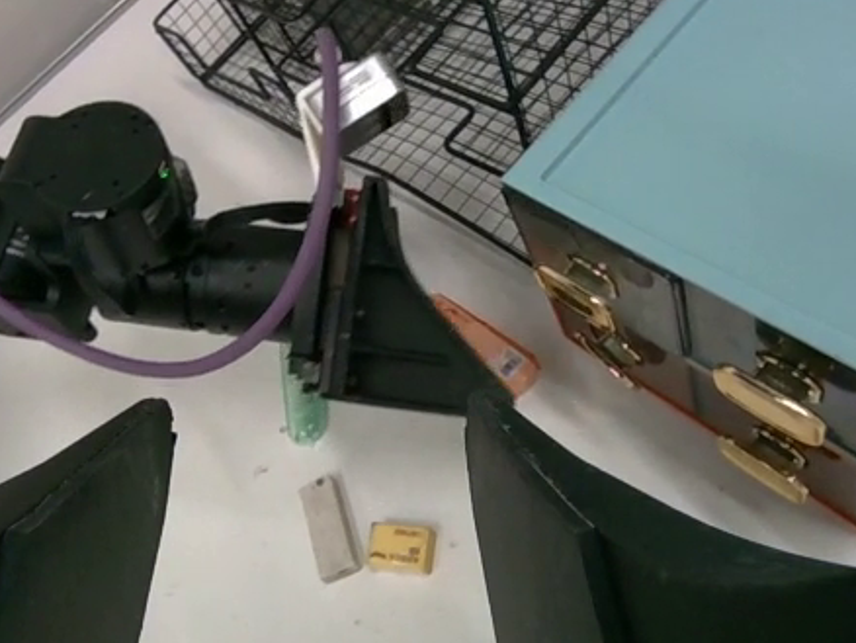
A person facing the same way as the camera: which side of the small yellow block seen at (395,546) is the gold drawer handle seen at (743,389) on for them, left or right?
[A] left
[B] right
-> B
Approaching the small yellow block seen at (395,546) to sweep it over to the gold drawer handle: come at it from the right or left, in camera terms?
[A] right
[B] left
-> B
If you rotated this photo by 180 degrees, would the gold drawer handle be the higher of the two, compared with the small yellow block seen at (395,546)?
[A] no
[B] yes
-> A
